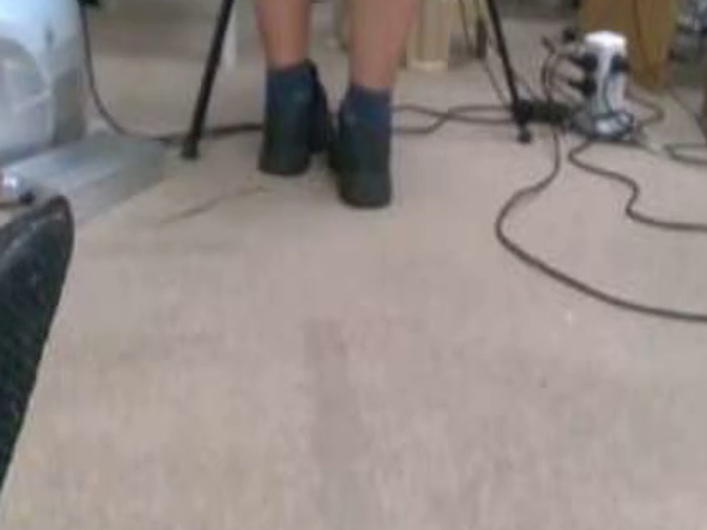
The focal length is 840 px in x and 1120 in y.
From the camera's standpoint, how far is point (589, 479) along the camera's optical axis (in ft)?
2.367

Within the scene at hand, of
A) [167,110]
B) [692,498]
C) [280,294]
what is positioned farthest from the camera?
[167,110]

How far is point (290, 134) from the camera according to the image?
47.71 inches

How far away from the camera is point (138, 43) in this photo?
1.712 m

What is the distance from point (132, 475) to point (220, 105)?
0.827 metres

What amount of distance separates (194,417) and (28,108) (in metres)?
0.451

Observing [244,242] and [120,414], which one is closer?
[120,414]

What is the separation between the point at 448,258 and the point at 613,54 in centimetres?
60.4

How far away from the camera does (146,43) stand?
171.9cm

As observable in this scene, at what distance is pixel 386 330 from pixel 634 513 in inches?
11.99

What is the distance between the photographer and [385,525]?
0.655 meters

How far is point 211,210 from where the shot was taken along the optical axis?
1.101 meters

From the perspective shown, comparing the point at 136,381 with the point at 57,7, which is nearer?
the point at 136,381

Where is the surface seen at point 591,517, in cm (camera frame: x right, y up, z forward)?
(19.5, -15.4, 68.1)

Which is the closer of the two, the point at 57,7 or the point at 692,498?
the point at 692,498

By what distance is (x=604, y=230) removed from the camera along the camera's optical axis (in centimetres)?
116.8

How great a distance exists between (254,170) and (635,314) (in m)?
0.562

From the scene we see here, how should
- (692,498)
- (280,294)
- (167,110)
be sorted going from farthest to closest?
(167,110)
(280,294)
(692,498)

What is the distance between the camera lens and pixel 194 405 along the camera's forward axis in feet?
2.498

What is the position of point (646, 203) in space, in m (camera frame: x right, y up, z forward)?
(0.451, 0.072, 1.267)

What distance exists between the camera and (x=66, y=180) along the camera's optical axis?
3.321 ft

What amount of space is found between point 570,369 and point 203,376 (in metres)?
0.375

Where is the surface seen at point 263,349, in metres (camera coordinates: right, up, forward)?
(-0.090, -0.063, 0.845)
